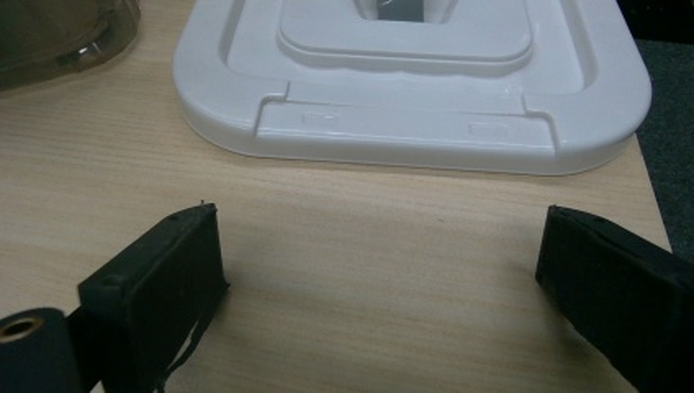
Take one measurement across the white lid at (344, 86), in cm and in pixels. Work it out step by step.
Actual size: about 15.3 cm
Edges: (177, 86), (648, 86)
Size in pixels = 648 - 177 = 471 px
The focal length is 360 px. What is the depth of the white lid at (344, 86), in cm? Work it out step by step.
Depth = focal length * actual size / size in pixels = 360 * 15.3 / 471 = 11.7 cm
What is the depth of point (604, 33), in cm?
12.7
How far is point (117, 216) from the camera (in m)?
0.107
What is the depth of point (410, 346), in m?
0.088
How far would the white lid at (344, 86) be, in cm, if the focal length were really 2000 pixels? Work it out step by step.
Depth = focal length * actual size / size in pixels = 2000 * 15.3 / 471 = 65.0 cm
